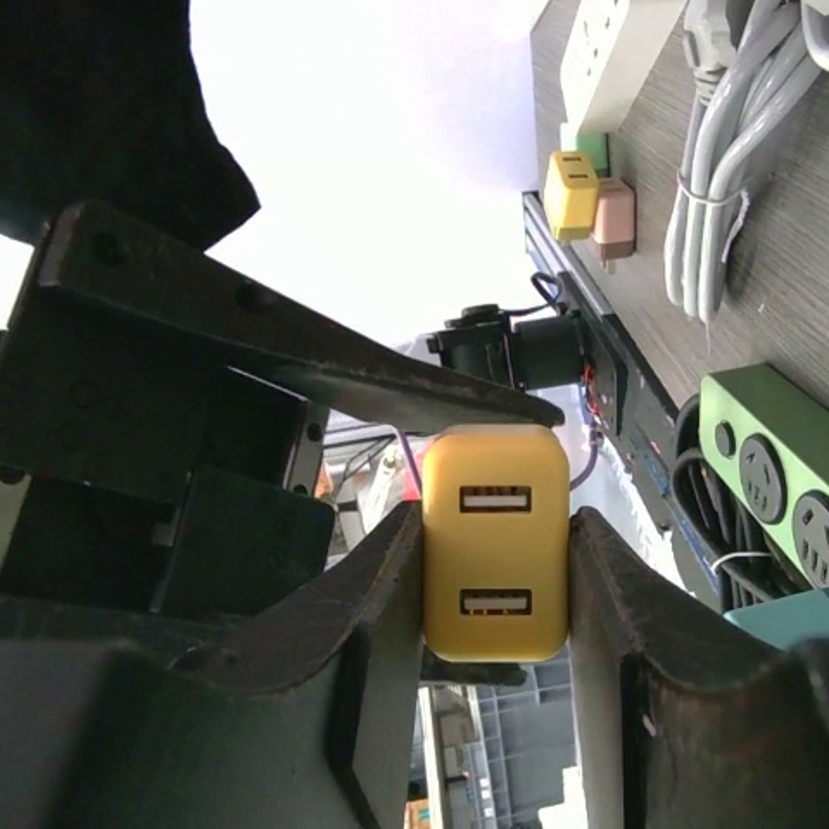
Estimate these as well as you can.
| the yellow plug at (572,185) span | 60 mm |
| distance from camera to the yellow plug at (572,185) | 479 mm |
